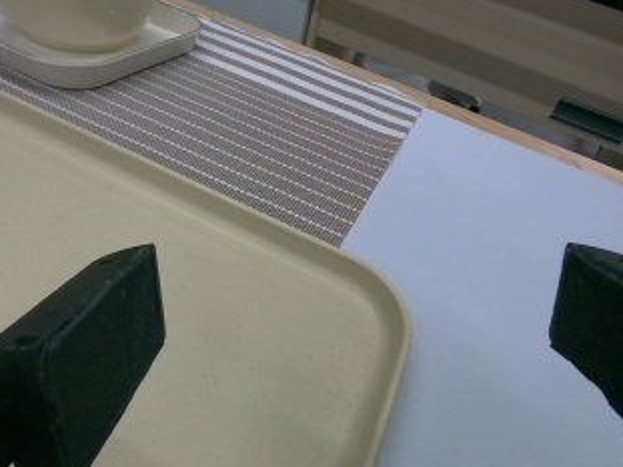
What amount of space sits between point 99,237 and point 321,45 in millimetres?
1455

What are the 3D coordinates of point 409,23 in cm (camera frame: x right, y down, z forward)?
(29.3, -62.7, 128.6)

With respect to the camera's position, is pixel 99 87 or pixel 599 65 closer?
pixel 99 87

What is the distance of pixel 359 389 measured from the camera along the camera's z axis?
6.01 inches

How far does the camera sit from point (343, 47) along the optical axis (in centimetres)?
151.8

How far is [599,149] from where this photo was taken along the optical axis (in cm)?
131.8

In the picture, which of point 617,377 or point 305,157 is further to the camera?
point 305,157

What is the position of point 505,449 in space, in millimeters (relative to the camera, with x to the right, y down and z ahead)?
(68, 76, 150)

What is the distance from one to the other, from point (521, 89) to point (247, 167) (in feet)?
4.126

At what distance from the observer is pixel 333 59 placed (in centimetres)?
46.2

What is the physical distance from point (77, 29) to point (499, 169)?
11.77 inches

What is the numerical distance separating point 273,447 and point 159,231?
0.339 feet

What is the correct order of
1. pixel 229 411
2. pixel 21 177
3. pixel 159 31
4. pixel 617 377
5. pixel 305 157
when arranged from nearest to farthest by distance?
pixel 617 377
pixel 229 411
pixel 21 177
pixel 305 157
pixel 159 31

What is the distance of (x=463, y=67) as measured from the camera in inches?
50.81

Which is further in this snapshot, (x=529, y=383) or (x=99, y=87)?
(x=99, y=87)

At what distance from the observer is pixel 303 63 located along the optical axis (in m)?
0.386

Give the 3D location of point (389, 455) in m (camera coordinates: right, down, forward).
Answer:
(0.025, 0.072, 0.140)

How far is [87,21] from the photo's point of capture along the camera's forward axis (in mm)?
273

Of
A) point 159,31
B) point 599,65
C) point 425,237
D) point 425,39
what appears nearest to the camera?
point 425,237

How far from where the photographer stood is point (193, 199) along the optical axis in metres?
0.202

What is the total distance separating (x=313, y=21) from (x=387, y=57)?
265mm

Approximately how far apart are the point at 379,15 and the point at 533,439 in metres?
1.373

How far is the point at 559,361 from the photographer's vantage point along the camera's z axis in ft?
0.613
